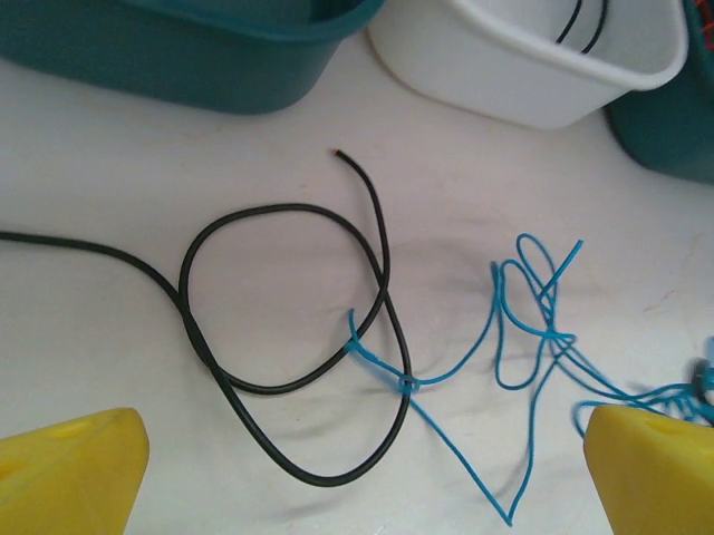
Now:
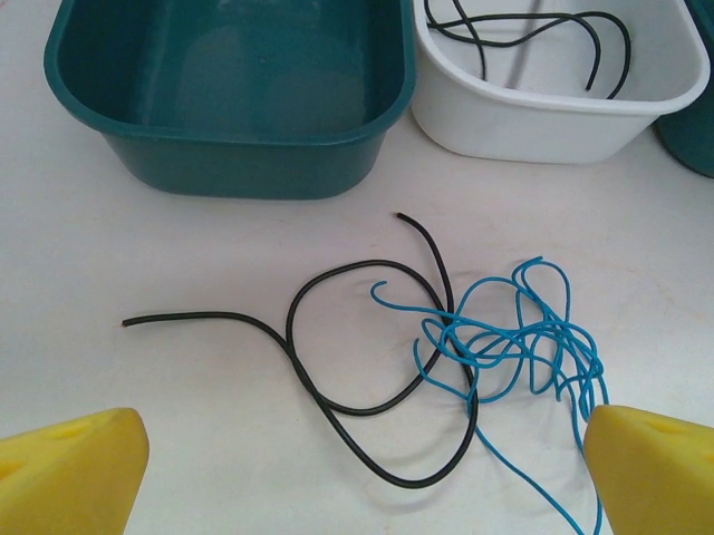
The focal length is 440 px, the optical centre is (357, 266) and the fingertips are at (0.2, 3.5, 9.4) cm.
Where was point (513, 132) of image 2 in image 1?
[481, 73]
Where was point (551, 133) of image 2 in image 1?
[523, 85]
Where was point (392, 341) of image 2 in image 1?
[315, 307]
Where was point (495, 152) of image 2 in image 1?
[454, 94]
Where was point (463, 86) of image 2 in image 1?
[449, 3]
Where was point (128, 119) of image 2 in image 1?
out of view
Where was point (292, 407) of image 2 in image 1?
[180, 378]
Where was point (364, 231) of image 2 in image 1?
[293, 166]
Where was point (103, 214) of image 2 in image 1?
out of view
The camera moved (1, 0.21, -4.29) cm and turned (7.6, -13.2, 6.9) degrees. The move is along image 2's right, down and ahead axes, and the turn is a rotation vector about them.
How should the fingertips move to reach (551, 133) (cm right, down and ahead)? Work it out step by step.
Same point in image 1: (523, 85)
Lens distortion: small
Without the rotation = (523, 85) rotated by (-7.6, 13.2, -6.9) degrees = (617, 108)
Shift in x = 617 - 551 = 66 px
Pixels from centre = 617 - 357 = 260 px
Depth = (focal length · move right - pixels from centre · move ahead) / shift = (440 · 1 - 260 · (-4.29)) / 66 = (440 - (-1115.4)) / 66 = 1555.4 / 66 = 23.6 cm
Right of the camera = (x - centre x) · depth / focal length = (551 - 357) · 23.6 / 440 = 10.4 cm
Down from the camera = (y - centre y) · depth / focal length = (133 - 266) · 23.6 / 440 = -7.1 cm
From the fingertips = (right, down, depth) - fingertips = (10.4, -7.1, 23.6) - (0.2, 3.5, 9.4) = (10.2, -10.6, 14.2) cm
Is that point where the fingertips would close? no
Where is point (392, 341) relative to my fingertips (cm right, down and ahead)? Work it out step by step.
Same point in image 1: (315, 307)
Lens distortion: small
Without the rotation = (315, 307) rotated by (-7.6, 13.2, -6.9) degrees = (426, 366)
Shift in x = 426 - 392 = 34 px
Pixels from centre = 426 - 357 = 69 px
Depth = (focal length · move right - pixels from centre · move ahead) / shift = (440 · 1 - 69 · (-4.29)) / 34 = (440 - (-296.01)) / 34 = 736.01 / 34 = 21.6 cm
Right of the camera = (x - centre x) · depth / focal length = (392 - 357) · 21.6 / 440 = 1.7 cm
Down from the camera = (y - centre y) · depth / focal length = (341 - 266) · 21.6 / 440 = 3.7 cm
From the fingertips = (right, down, depth) - fingertips = (1.7, 3.7, 21.6) - (0.2, 3.5, 9.4) = (1.5, 0.2, 12.2) cm
Is that point where the fingertips would close? no
